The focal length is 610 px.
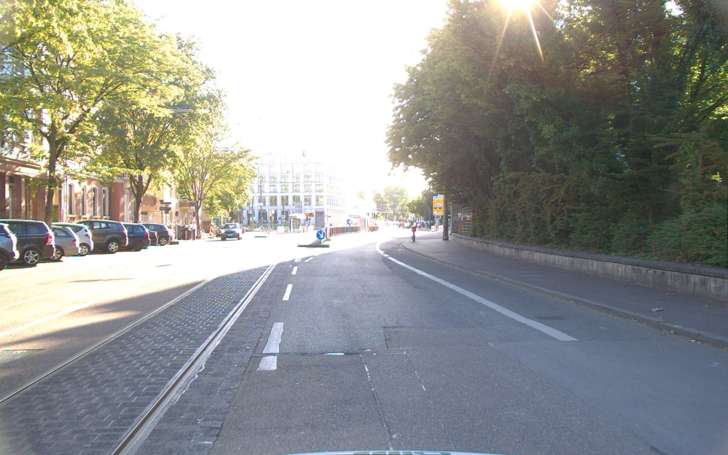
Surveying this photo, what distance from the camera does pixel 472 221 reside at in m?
40.1

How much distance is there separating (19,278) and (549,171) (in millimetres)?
18116

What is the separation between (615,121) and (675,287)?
4357mm

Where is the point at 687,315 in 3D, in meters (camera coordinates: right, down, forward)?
(5.13, 1.40, 9.87)

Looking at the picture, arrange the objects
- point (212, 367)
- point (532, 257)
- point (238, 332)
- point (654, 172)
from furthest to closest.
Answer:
point (532, 257), point (654, 172), point (238, 332), point (212, 367)

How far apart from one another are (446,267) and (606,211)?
235 inches

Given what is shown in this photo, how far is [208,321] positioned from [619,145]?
12635 mm

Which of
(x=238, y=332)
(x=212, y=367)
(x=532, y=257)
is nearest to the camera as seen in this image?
(x=212, y=367)

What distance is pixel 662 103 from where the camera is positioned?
15.1 meters

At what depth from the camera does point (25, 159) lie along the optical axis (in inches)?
1393

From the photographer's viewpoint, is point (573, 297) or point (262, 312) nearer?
point (262, 312)

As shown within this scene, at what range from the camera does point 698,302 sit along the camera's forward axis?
1119 centimetres

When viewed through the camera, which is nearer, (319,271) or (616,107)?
(616,107)

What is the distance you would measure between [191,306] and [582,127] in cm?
1080

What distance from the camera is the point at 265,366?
6713 millimetres

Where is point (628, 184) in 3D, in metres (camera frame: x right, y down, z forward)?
(6.44, -0.93, 15.24)

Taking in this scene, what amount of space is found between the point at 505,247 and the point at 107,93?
18.1 meters

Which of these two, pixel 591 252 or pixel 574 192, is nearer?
pixel 591 252

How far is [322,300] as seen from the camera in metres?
12.5

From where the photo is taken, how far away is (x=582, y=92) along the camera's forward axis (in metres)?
16.4

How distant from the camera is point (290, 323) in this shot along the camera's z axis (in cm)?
972

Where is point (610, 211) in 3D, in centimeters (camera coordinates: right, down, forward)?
(744, -36, 1894)

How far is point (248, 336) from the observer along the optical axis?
8499mm
